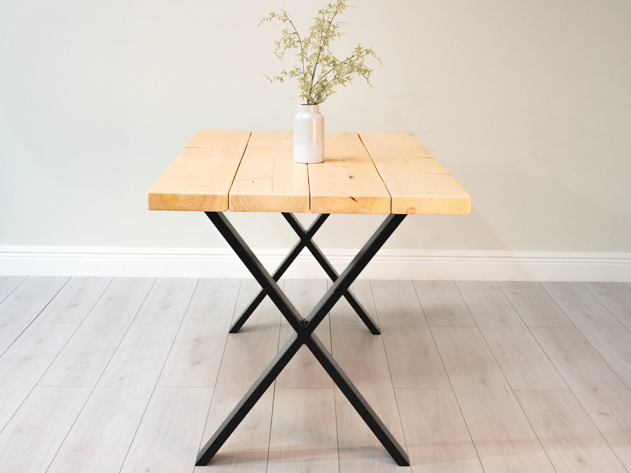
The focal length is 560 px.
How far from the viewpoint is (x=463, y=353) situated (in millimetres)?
2236

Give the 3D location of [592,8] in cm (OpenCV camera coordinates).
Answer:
(126, -104, 257)

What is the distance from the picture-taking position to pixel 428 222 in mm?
2855

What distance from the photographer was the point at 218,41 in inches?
102

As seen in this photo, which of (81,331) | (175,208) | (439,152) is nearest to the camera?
(175,208)

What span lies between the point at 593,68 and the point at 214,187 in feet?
6.78

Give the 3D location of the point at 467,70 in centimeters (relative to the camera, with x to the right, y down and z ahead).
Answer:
(71, -77, 264)

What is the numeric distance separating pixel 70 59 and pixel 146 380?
1550 mm

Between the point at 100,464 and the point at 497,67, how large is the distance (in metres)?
2.29

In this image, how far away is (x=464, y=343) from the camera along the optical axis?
2.31 m

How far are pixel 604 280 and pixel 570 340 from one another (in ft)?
2.53

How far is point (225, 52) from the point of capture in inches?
103

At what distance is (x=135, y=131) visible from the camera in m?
2.70

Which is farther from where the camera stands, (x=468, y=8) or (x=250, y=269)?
(x=468, y=8)

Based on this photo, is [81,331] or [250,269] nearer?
[250,269]

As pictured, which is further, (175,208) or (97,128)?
(97,128)

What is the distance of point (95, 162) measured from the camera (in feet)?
9.01

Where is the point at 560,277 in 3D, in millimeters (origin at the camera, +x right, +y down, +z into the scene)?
(1274, 213, 2939)

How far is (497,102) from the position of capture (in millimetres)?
2680

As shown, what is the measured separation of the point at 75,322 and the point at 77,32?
1311mm

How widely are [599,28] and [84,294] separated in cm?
270

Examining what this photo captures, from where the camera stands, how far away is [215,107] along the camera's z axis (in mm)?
2672

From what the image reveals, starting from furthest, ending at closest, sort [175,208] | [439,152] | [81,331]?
[439,152] → [81,331] → [175,208]
